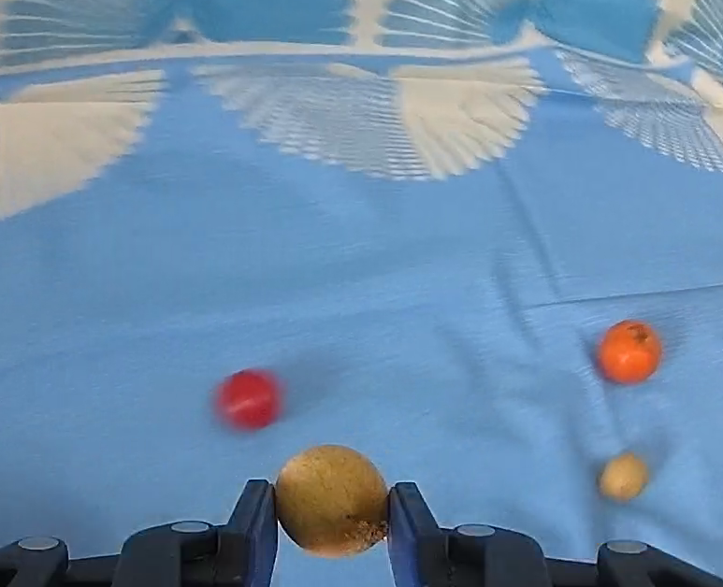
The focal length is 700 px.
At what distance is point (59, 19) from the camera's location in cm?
44.6

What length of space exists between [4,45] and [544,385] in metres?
0.44

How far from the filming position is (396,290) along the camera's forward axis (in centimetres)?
40.7

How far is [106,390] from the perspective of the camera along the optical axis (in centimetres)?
34.4

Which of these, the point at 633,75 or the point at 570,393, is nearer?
the point at 570,393

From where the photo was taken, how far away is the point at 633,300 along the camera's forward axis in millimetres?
432

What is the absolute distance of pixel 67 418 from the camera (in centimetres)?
33.1

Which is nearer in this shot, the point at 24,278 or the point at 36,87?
the point at 24,278

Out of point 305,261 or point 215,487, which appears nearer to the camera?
point 215,487

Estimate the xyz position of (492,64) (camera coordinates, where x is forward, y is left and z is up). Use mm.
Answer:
(546, -108, 190)

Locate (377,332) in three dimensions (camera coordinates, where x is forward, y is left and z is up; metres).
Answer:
(0.389, -0.009, -0.022)

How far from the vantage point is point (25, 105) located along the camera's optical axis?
17.47 inches

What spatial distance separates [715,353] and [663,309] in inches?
1.81

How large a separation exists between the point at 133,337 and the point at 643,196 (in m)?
0.38

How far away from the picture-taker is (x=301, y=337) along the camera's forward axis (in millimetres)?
380

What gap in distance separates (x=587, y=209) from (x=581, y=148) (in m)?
0.07

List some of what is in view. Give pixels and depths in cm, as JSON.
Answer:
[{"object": "round yellow-brown fruit", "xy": [330, 498], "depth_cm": 13.1}, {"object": "red fruit", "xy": [246, 400], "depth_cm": 33.4}]

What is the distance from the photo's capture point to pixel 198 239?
1.347ft
